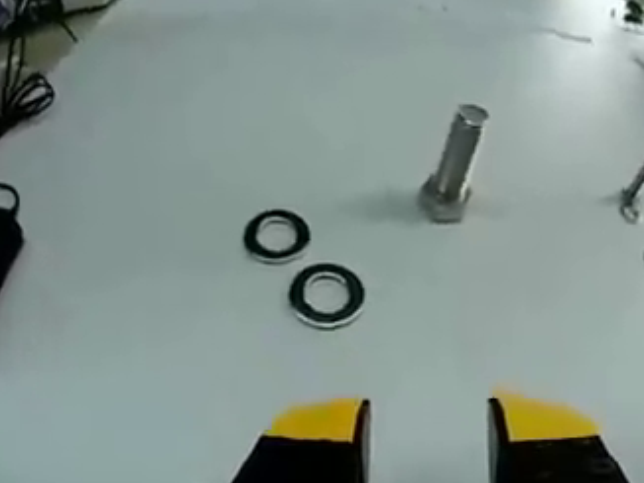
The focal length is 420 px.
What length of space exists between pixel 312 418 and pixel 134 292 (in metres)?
0.141

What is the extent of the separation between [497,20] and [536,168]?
36.1 centimetres

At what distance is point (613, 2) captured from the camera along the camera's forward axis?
0.846m

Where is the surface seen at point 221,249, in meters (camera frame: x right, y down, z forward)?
(-0.054, 0.005, 0.219)

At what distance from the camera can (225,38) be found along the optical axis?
1.288 ft

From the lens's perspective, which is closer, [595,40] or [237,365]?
[237,365]

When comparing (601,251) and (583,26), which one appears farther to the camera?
(583,26)

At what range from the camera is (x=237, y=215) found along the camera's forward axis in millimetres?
235

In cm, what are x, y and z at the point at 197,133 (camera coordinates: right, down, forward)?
(-9.2, -7.5, 28.5)

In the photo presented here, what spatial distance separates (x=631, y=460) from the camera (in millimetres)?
138

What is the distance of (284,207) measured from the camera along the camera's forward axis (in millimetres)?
240

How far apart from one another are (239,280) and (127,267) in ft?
0.213

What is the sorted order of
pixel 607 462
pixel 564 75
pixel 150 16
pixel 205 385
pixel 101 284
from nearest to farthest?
pixel 607 462, pixel 205 385, pixel 101 284, pixel 564 75, pixel 150 16

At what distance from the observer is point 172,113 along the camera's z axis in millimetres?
301

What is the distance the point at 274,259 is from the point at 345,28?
1.071 feet

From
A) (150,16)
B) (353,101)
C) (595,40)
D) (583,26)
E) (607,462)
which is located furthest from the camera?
(583,26)

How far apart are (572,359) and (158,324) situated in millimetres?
205

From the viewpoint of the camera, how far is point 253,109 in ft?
1.004

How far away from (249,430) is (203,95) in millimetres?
257

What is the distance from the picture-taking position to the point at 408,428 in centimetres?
16.0

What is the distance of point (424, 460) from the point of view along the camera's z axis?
0.151 metres

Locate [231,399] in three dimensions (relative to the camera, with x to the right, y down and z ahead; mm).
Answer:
(-41, 67, 168)

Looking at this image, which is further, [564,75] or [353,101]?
[564,75]
